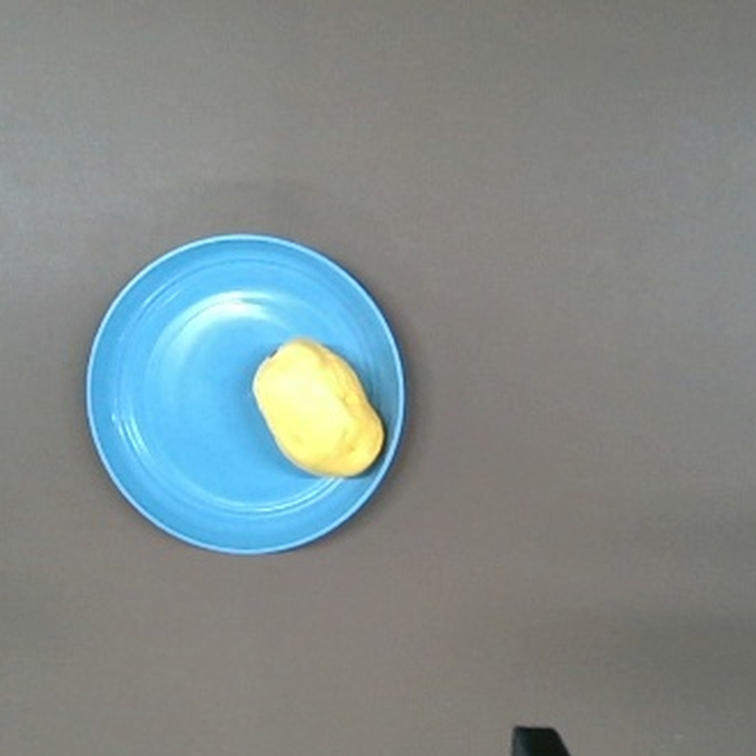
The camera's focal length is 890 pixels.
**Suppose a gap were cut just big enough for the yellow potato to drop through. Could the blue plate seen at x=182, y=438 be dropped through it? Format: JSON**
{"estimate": "no"}

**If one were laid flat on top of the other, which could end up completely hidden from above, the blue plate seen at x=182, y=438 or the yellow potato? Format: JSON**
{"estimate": "the yellow potato"}

